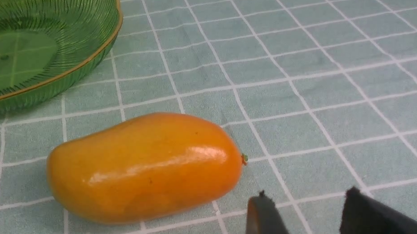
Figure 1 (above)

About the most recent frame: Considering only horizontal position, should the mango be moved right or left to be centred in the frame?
right
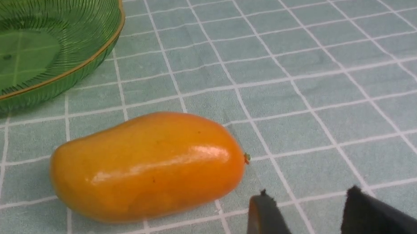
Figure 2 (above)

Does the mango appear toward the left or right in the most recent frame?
left
